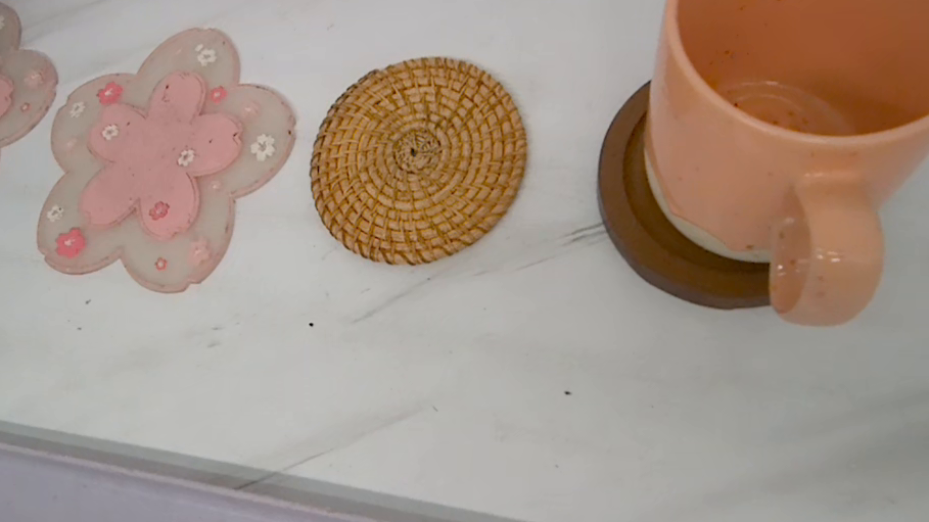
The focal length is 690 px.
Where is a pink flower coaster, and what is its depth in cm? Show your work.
Position in the image: (173, 136)
Opposite edges: (81, 272), (232, 44)
Span in the image = sqrt((232 - 81)^2 + (272 - 44)^2) = 273 px
Physical span: about 14.6 cm
Depth = focal length * physical span / span in the image = 690 * 14.6 / 273 = 36.9 cm
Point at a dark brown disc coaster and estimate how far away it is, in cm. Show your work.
Position in the image: (710, 280)
Opposite edges: (609, 130), (726, 308)
Span in the image = sqrt((726 - 609)^2 + (308 - 130)^2) = 213 px
Physical span: about 8.9 cm
Depth = focal length * physical span / span in the image = 690 * 8.9 / 213 = 28.8 cm
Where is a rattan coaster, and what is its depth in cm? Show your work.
Position in the image: (424, 148)
Opposite edges: (312, 160), (525, 160)
Span in the image = 525 - 312 = 213 px
Physical span: about 10.6 cm
Depth = focal length * physical span / span in the image = 690 * 10.6 / 213 = 34.3 cm
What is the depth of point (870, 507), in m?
0.25
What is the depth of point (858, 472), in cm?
25.1
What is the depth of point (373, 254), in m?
0.32
